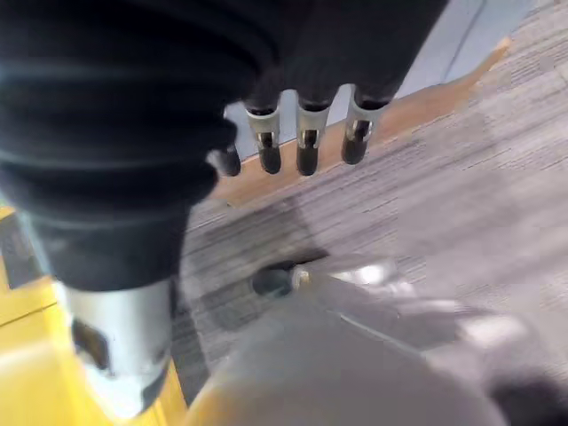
Is the point at 149,245 or is the point at 403,36 the farther one from the camera? Answer: the point at 403,36
I'd like the distance from the camera to the point at 441,93. A rough figure will do. Answer: 45 cm
Depth to the point at 558,351, please. A rough figure will do. Answer: 51 cm
Would you say the point at 508,160 lies more than 100 cm from where the camera is? Yes or no? Answer: no
What's the camera's distance to the point at 227,221? A rough figure will do. Answer: 61 cm
